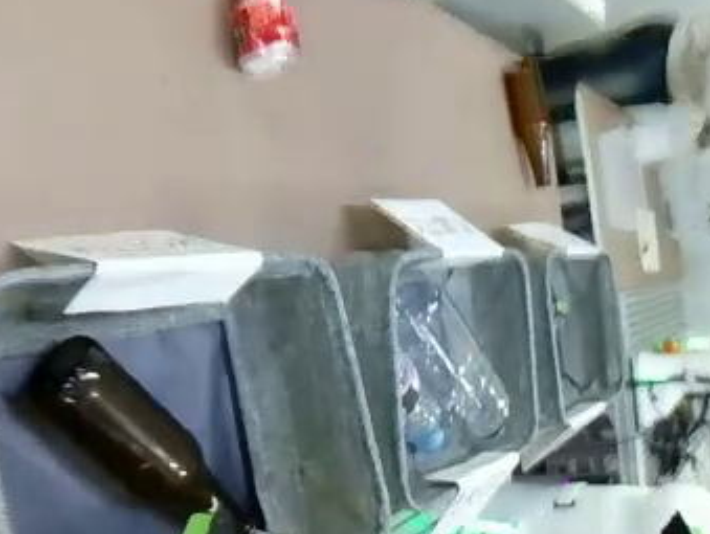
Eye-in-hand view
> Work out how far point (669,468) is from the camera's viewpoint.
2299 mm
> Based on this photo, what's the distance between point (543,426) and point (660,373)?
1340 mm
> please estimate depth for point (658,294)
2482 mm
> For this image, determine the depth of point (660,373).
2061 mm
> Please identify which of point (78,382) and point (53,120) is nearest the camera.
Point (78,382)
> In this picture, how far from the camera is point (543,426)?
896 mm
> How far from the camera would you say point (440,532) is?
704 mm
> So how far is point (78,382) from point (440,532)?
428 mm
